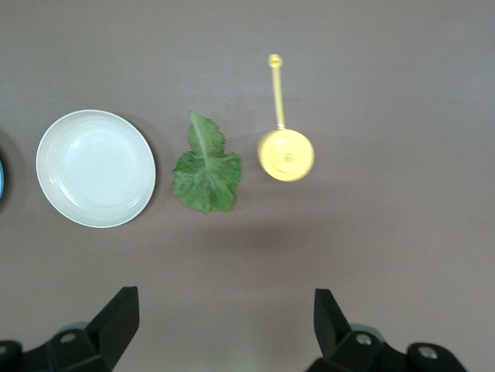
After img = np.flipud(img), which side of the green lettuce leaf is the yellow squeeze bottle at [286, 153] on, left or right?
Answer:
right
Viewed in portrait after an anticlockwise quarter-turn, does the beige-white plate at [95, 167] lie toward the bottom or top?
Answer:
bottom
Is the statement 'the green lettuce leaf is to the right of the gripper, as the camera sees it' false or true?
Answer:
false
